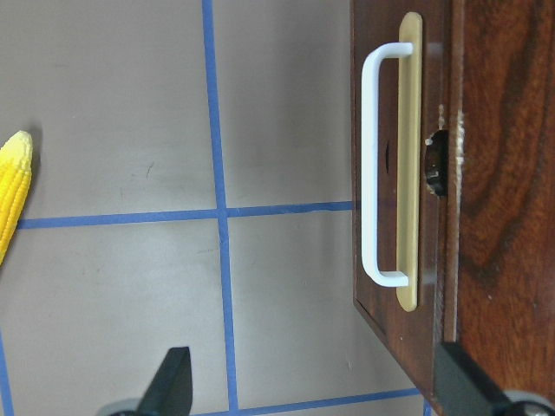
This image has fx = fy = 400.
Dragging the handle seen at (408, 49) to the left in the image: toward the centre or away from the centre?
Toward the centre.
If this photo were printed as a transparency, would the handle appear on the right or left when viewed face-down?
Left.
